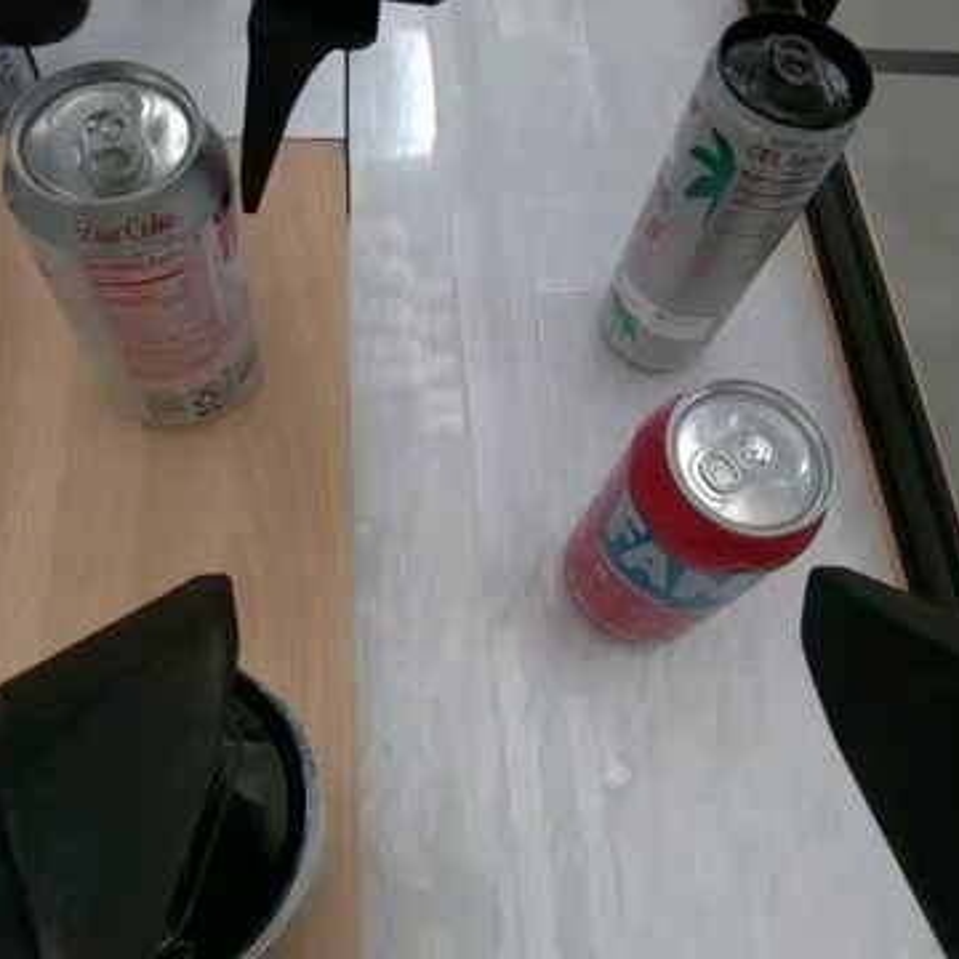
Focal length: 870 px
Q1. Exercise: find the lateral displacement from the fingertips to the red can. Report lengths in cm.
A1. Right by 6.7 cm.

Q2. Quick one: depth of the red can? Report lengths in cm.
A2. 26.2 cm.

